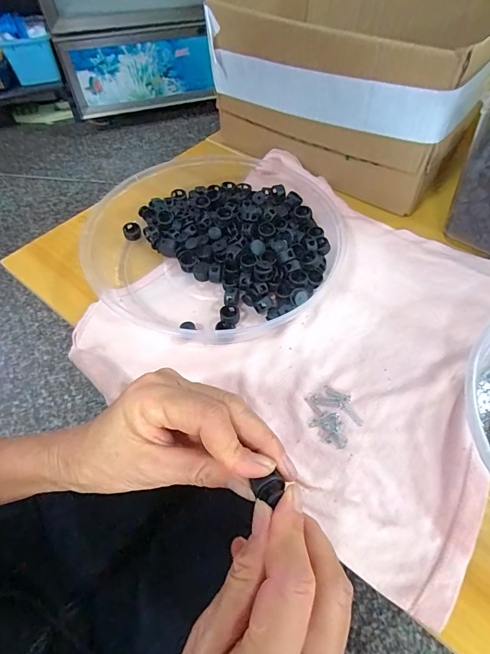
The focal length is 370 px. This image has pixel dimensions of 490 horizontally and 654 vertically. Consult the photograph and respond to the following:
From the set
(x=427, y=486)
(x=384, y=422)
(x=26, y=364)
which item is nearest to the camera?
(x=427, y=486)

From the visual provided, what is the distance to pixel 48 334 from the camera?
0.967m

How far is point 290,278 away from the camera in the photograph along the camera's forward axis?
0.330 meters

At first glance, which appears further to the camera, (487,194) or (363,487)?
(487,194)

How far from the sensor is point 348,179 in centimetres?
41.3

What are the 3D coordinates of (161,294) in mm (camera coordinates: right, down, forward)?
(-78, -30, 350)

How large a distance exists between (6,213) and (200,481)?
1.367 metres

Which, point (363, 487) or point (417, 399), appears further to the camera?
point (417, 399)

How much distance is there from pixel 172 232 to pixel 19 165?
1.400m

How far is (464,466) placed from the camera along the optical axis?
0.238 metres

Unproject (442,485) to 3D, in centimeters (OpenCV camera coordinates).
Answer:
(13.5, 10.8, 24.0)

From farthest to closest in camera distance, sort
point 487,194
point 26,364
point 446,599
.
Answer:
point 26,364, point 487,194, point 446,599

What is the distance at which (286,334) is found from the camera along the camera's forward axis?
31.4cm

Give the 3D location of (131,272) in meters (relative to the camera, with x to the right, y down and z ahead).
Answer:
(-0.111, -0.054, 0.370)

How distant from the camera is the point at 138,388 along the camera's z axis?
205 mm

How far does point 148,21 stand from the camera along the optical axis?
1256mm

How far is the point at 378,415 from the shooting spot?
27.2 centimetres

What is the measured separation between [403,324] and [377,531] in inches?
6.67

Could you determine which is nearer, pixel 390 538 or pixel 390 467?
pixel 390 538

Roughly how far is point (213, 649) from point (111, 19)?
1587 millimetres

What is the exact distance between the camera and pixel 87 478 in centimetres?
21.4

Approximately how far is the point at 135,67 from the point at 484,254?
1428mm

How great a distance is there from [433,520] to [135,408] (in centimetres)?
20.1
